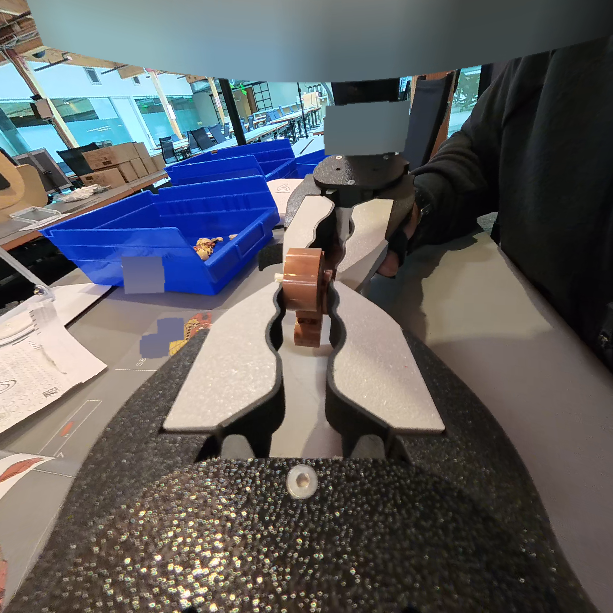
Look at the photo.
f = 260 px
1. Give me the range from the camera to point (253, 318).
The depth is 98 millimetres.
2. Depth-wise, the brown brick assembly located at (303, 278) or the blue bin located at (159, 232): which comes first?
I'd say the brown brick assembly.
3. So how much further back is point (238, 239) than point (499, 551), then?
Around 322 millimetres, I think.
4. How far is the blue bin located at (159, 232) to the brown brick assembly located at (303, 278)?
They're about 249 millimetres apart.
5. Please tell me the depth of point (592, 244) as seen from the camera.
Approximately 172 millimetres.
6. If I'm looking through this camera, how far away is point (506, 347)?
Looks like 209 millimetres.
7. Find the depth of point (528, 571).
Around 39 millimetres.
